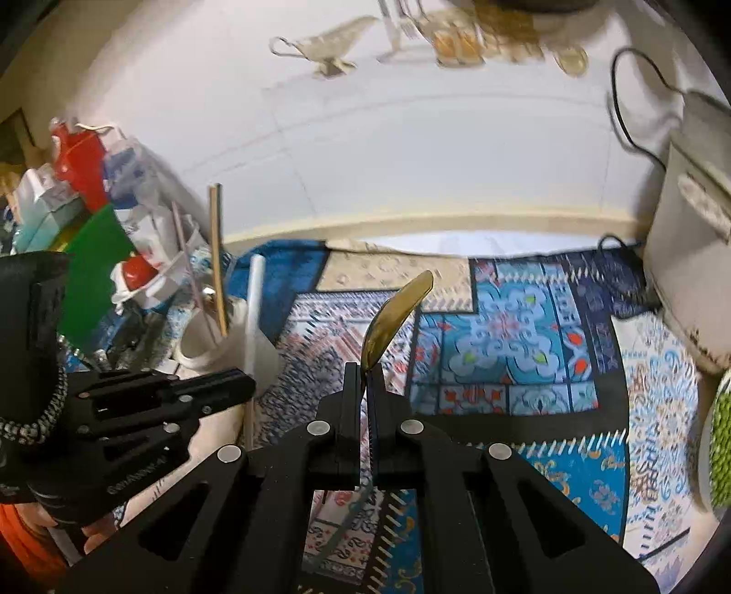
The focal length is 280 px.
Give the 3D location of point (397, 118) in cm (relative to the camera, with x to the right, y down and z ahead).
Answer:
(4.8, -22.0, 28.4)

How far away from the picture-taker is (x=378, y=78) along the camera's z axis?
248mm

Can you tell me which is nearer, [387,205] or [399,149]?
[399,149]

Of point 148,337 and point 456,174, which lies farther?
point 148,337

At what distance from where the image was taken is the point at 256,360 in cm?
27.8

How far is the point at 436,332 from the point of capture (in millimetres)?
294

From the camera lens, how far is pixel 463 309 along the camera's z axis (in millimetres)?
303

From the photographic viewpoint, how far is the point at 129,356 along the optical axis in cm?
35.9

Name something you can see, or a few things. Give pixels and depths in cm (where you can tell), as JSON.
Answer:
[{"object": "black cord", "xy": [619, 116]}, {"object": "white wall", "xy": [411, 151], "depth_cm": 31.4}, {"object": "golden spoon", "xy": [393, 320], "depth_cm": 11.9}]

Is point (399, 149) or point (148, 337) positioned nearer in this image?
point (399, 149)

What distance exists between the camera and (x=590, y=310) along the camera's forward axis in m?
0.237

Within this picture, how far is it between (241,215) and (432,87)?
0.374 metres

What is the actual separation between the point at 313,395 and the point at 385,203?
0.892 feet

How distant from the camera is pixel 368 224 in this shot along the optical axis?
402 millimetres

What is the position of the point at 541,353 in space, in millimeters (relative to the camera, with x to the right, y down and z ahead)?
(186, 52, 237)

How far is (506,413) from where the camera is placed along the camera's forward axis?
21.4 centimetres

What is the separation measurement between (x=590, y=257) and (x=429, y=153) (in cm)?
25.9

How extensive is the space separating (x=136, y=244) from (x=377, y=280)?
0.396 metres
